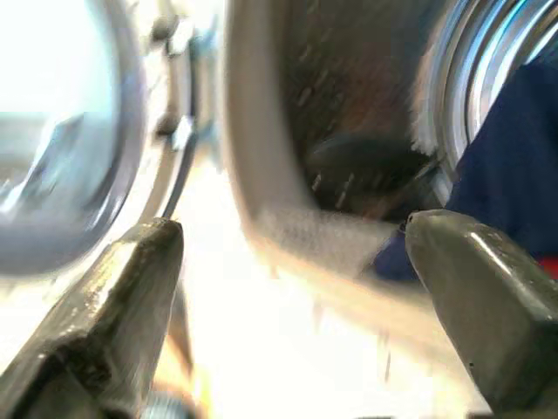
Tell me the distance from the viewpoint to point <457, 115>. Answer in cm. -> 61.4 centimetres.
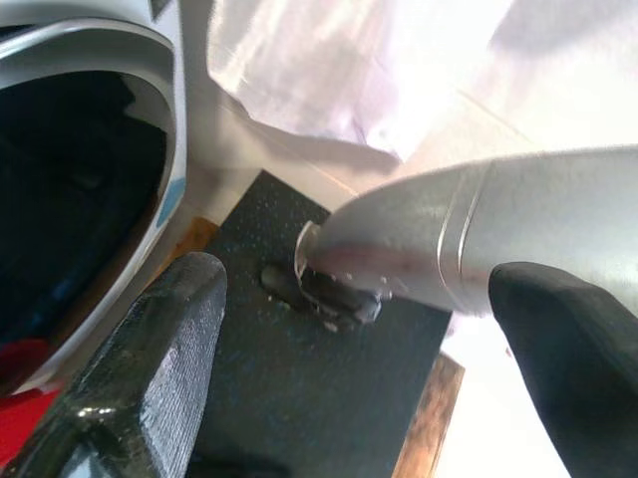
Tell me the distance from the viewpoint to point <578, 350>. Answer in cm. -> 7.1 centimetres.
